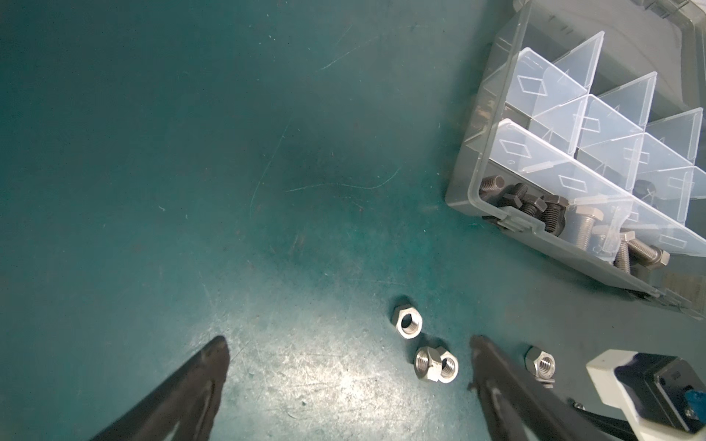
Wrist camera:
Would the hand remain short of the hex bolt at x=557, y=203 following a 0.3 meters forward move along its axis? Yes or no?
no
Relative to my gripper, is the hex bolt at x=557, y=203 on the left or the right?
right
